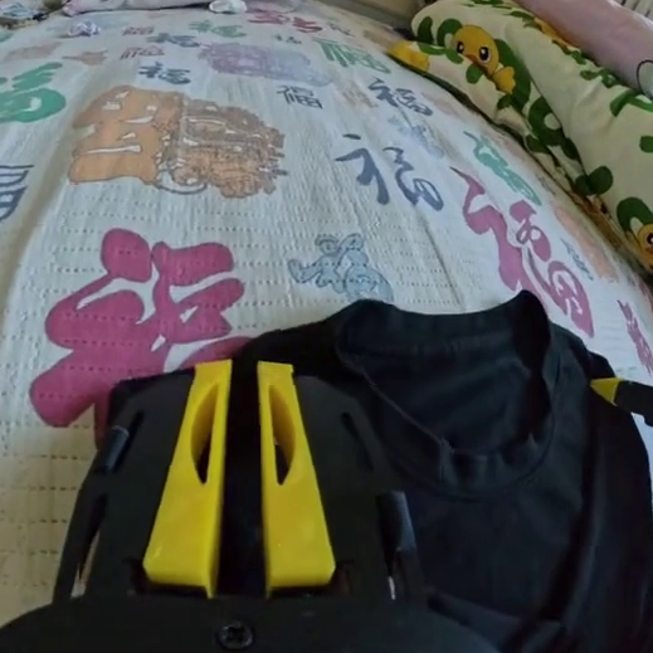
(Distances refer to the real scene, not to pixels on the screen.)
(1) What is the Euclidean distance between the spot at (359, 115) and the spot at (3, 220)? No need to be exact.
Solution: They're about 36 cm apart.
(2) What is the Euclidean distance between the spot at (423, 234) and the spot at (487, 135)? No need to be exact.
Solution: They're about 44 cm apart.
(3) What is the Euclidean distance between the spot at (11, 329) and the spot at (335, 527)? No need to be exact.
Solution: They're about 16 cm apart.
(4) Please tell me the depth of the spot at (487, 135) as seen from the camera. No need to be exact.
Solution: The spot at (487, 135) sits about 55 cm away.
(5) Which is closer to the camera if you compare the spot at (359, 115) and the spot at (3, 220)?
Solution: The spot at (3, 220), it seems.
